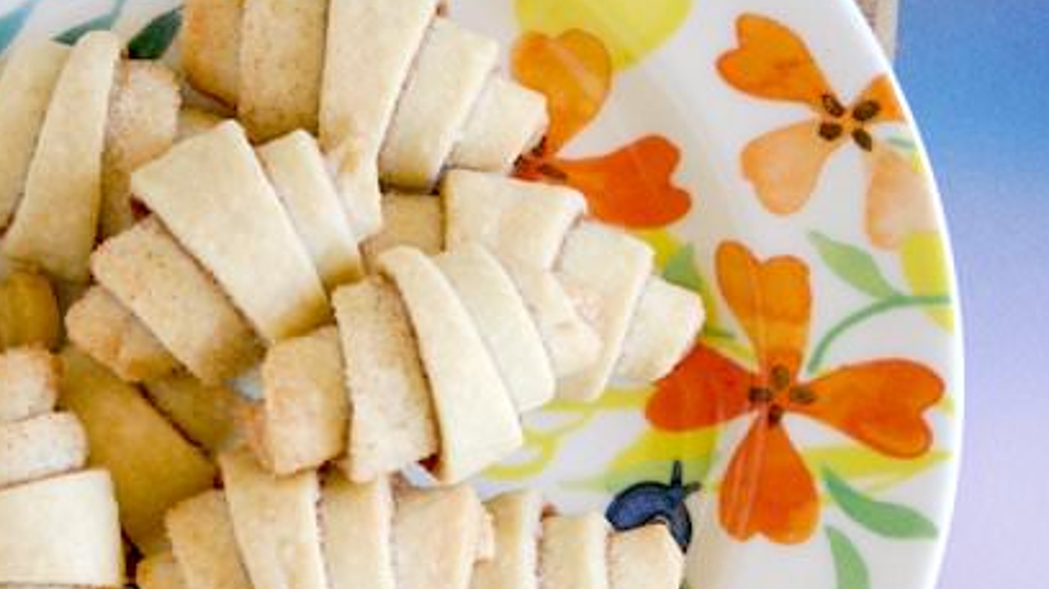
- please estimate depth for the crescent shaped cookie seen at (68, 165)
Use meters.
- About 0.463 m.
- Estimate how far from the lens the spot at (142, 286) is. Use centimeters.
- About 45.8 cm.
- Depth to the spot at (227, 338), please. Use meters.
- About 0.463 m.
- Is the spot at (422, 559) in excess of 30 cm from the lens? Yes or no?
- Yes.
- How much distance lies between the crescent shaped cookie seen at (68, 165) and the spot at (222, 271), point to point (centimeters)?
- About 3.1 cm.
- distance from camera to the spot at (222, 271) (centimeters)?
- About 45.5 cm.
